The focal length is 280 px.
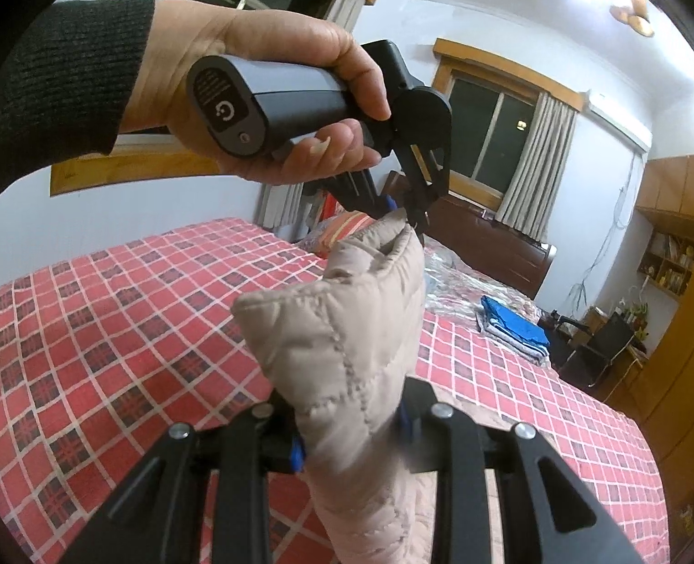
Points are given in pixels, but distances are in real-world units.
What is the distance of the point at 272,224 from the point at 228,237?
1244mm

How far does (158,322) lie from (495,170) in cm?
263.3

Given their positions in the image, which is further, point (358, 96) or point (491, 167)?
point (491, 167)

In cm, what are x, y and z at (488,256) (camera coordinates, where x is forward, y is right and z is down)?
(221.1, 121.9, -23.3)

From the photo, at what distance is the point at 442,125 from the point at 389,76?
0.173ft

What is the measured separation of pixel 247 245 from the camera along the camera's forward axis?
60.8 cm

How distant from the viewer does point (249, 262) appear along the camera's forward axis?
538 millimetres

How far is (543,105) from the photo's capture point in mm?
1640

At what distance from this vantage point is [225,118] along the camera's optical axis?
8.4 centimetres

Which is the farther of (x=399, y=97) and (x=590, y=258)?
(x=590, y=258)

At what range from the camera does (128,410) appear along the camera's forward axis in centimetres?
19.0

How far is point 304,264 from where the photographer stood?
2.009ft

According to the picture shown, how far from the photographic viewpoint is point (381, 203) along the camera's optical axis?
0.883 feet

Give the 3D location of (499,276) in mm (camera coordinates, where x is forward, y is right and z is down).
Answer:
(2194, 1322, -57)

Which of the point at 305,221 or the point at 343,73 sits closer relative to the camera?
the point at 343,73

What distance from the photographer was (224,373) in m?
0.285

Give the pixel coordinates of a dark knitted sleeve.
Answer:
(54, 82)

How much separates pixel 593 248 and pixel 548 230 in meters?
0.510
